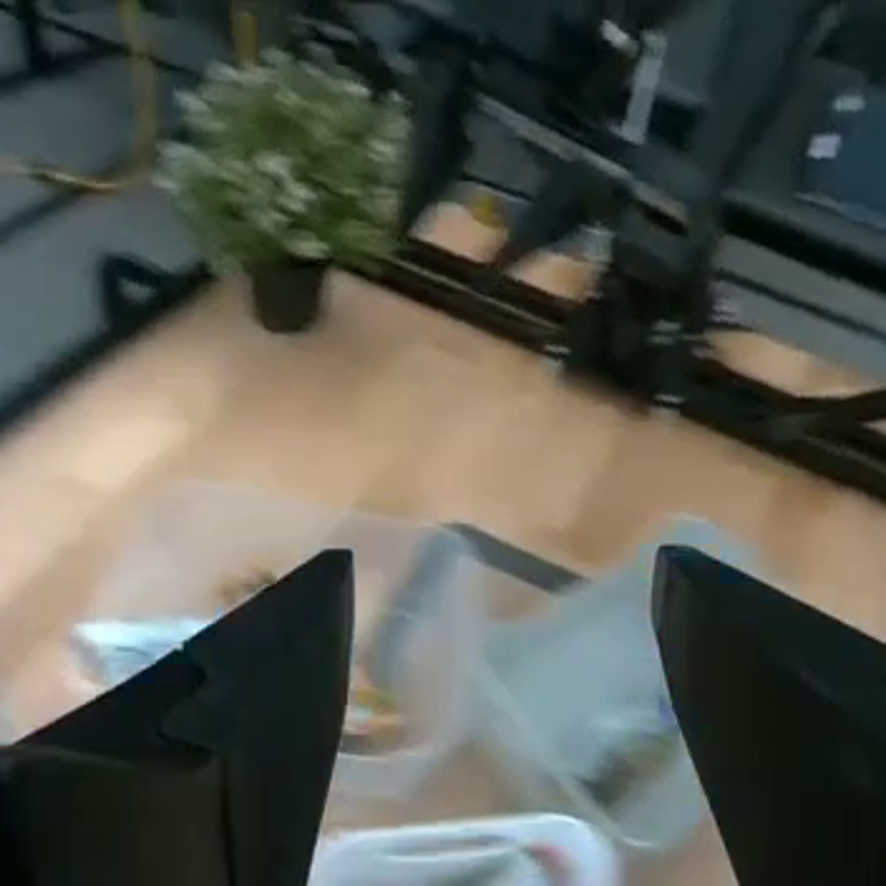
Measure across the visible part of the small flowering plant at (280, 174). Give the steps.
Real size ≈ 15.1 cm
Opposite edges: (268, 265), (296, 61)
Size in the image = √((296 − 268)² + (265 − 61)²) = 206 px
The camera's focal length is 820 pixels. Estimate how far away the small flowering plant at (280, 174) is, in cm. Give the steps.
Depth = focal length × real size / size in the image = 820 × 15.1 / 206 = 60.1 cm
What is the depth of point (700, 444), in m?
0.71
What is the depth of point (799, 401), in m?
0.71
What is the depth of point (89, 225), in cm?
234.9
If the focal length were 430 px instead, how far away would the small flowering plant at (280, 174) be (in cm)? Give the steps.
Depth = focal length × real size / size in the image = 430 × 15.1 / 206 = 31.5 cm
